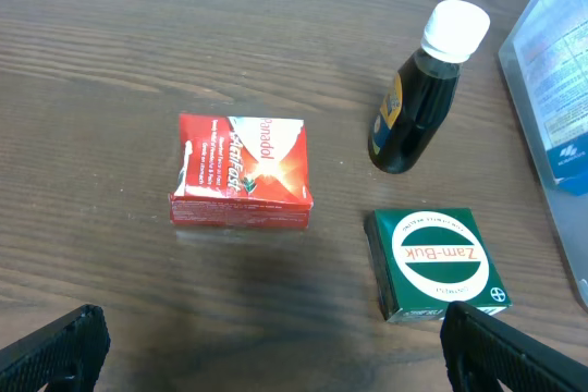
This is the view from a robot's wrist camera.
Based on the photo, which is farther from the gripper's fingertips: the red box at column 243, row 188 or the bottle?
bottle
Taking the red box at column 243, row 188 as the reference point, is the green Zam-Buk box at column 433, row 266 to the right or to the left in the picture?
right
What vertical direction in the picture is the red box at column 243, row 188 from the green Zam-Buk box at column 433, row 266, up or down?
up
